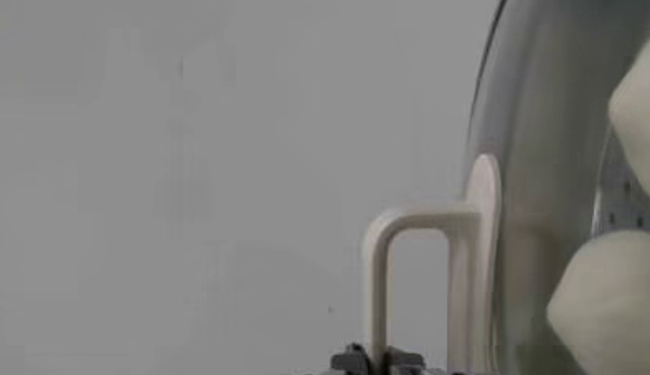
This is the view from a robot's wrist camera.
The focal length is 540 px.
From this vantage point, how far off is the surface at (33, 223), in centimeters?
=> approx. 51.1 centimetres
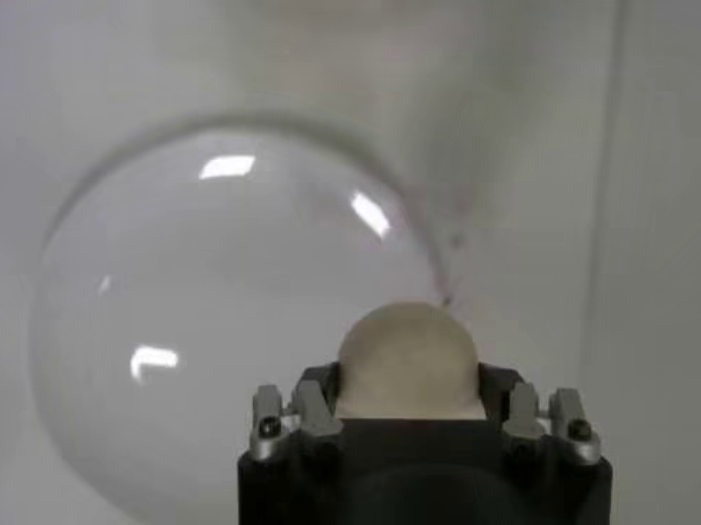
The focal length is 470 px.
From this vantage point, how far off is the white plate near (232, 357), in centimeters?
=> approx. 39.7 centimetres
